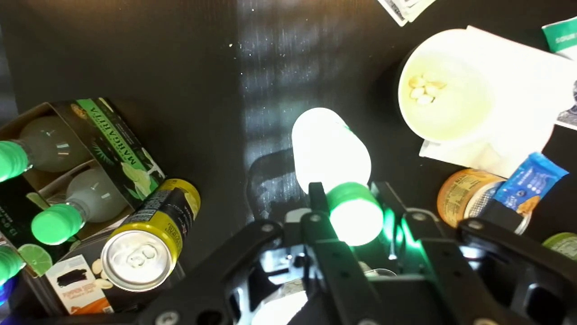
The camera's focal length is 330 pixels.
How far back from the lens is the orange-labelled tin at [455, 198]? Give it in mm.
Close to 407 millimeters.

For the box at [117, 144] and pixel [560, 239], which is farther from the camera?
The more distant is pixel [560, 239].

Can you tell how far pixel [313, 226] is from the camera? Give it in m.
It's 0.121 meters away.

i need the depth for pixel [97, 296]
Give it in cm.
Somewhere near 42.5 centimeters.

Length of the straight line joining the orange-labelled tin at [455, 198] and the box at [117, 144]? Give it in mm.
~387 millimeters

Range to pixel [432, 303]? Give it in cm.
8.6 centimeters, roughly.

